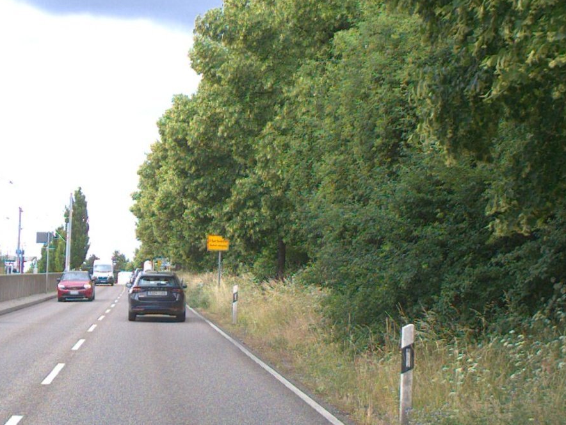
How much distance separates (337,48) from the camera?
62.1 ft

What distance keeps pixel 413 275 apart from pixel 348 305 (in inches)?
45.2

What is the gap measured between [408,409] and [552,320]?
4.12 meters

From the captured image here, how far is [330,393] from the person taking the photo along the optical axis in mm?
13411

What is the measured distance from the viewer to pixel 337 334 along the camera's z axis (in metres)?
16.0

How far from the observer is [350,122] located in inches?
704

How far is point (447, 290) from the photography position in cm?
1574

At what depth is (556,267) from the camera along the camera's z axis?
1496 centimetres

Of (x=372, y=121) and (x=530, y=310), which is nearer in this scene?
(x=530, y=310)

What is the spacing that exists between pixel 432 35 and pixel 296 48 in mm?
13059

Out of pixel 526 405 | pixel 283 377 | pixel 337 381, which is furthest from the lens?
pixel 283 377

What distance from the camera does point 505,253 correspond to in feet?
53.0

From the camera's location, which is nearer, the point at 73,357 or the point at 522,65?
the point at 522,65

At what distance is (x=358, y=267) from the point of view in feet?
51.7

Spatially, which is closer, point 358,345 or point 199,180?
point 358,345

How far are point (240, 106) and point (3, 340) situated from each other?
7.06 m

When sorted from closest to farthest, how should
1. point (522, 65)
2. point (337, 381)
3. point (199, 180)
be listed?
point (522, 65)
point (337, 381)
point (199, 180)

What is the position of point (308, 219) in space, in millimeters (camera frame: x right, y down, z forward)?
(464, 127, 19694)

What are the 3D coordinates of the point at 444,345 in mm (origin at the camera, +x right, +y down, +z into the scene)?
(2048, 1619, 13433)

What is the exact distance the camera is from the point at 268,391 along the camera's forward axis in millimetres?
13465

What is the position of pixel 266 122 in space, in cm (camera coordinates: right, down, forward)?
(-38, -190, 2304)

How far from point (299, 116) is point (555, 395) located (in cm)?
1202

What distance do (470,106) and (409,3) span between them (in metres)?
0.96
